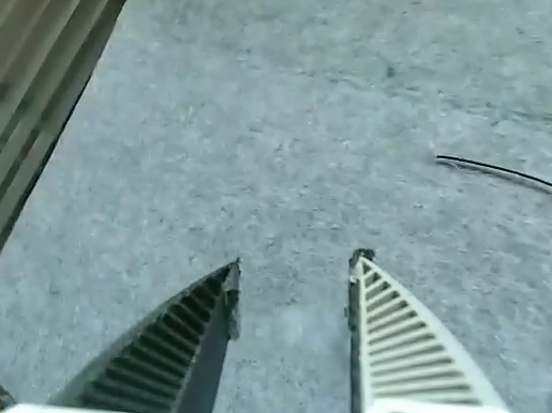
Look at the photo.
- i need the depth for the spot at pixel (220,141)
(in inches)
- approximately 13.2 inches
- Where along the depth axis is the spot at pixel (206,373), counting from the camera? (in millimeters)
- approximately 107 millimeters
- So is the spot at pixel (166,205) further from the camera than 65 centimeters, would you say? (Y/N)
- N
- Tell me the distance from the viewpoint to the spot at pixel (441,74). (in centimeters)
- approximately 28.0 centimeters
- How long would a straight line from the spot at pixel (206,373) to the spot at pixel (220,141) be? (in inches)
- approximately 9.6 inches
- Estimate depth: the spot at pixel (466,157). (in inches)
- approximately 10.3 inches
